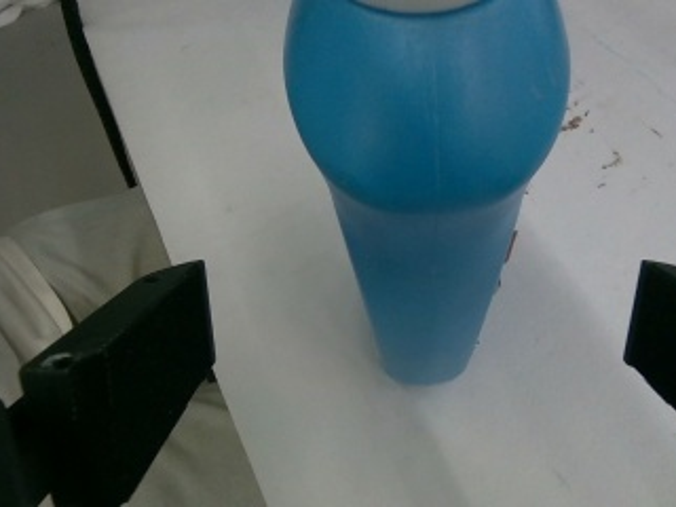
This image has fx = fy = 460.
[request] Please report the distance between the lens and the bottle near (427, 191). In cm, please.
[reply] 7cm
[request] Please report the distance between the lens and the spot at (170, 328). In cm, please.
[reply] 8cm
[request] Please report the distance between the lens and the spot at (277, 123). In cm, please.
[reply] 29cm
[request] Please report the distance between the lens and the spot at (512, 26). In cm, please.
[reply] 7cm
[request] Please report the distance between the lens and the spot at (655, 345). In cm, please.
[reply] 8cm
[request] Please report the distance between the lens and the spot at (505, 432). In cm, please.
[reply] 19cm
